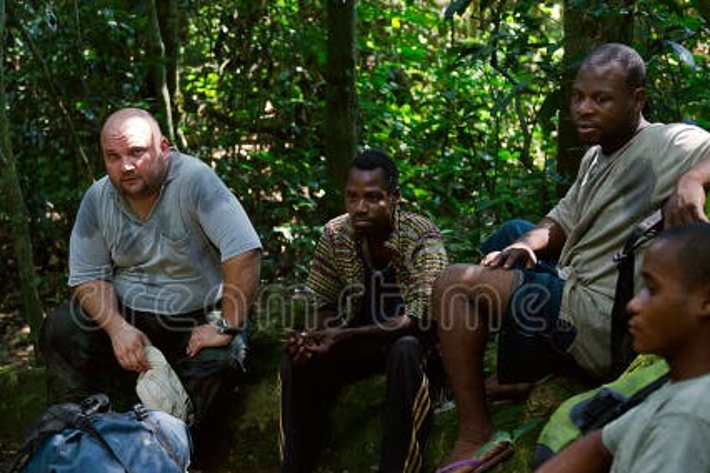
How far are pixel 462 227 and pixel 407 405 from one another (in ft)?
10.4

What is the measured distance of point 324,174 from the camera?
8.91m

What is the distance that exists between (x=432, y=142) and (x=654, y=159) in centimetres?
460

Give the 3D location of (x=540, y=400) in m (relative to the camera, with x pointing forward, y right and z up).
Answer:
(4.84, 0.81, -0.71)

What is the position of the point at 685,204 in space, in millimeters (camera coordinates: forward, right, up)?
(3979, 1165, 113)

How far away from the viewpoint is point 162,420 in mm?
4702

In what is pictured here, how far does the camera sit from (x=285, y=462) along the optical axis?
5477 millimetres

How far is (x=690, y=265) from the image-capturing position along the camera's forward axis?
257 cm

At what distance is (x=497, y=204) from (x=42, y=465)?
13.2ft

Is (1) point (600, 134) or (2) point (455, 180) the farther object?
(2) point (455, 180)

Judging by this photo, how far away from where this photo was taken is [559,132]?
651 cm

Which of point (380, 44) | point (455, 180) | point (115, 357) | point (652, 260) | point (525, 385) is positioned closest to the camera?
point (652, 260)

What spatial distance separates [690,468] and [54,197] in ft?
26.0

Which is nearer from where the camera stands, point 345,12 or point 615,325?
point 615,325

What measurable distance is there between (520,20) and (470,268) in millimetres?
2686

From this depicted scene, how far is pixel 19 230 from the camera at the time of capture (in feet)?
23.7

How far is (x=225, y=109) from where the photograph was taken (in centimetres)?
989

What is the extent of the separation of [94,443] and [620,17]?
3.53 m

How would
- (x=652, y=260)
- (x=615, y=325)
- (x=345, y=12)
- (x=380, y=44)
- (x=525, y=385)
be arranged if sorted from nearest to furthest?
1. (x=652, y=260)
2. (x=615, y=325)
3. (x=525, y=385)
4. (x=345, y=12)
5. (x=380, y=44)

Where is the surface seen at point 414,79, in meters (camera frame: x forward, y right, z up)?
(10.85, 0.57, 1.52)

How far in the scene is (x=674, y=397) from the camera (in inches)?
96.6

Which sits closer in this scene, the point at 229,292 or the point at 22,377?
the point at 229,292

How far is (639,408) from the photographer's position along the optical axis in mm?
2606
